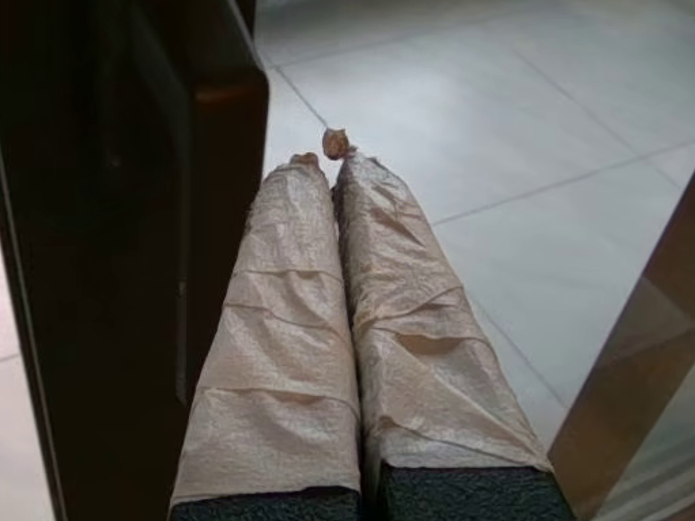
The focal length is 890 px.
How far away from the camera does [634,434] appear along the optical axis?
2.907 feet

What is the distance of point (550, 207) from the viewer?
188.1 cm

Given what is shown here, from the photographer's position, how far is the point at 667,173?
6.739 feet

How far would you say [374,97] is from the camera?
199.6cm

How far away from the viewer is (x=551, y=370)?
62.52 inches

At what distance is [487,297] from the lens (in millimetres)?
1656

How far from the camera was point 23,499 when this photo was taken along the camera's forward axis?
121.8cm
